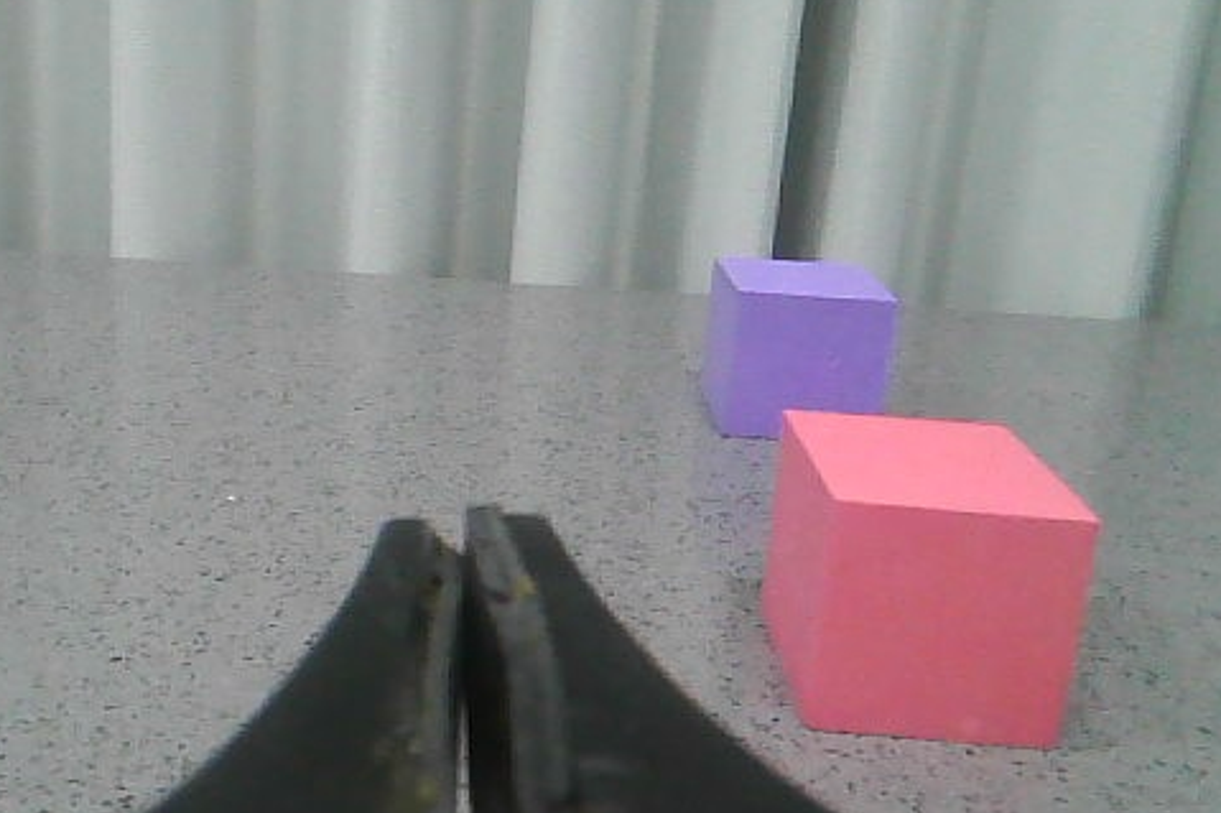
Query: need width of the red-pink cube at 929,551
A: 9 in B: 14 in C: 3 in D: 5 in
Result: C
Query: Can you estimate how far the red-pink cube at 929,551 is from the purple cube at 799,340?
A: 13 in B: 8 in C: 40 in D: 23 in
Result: B
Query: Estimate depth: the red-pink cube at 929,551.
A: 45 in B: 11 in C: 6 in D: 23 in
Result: B
